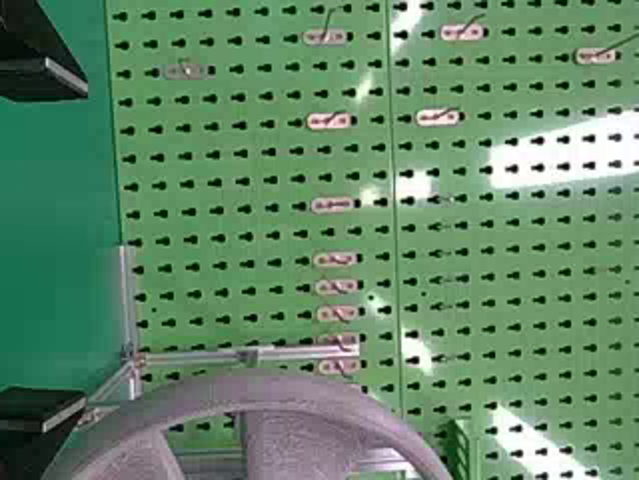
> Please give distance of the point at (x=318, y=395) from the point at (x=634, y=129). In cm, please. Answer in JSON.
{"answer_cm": 89.2}
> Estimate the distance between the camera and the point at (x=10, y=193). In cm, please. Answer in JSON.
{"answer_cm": 42.7}
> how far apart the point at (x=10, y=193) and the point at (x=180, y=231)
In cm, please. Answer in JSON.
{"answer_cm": 34.4}
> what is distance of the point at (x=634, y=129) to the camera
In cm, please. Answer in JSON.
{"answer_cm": 85.0}
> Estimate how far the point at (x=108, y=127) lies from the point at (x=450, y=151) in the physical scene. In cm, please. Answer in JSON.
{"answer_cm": 61.0}
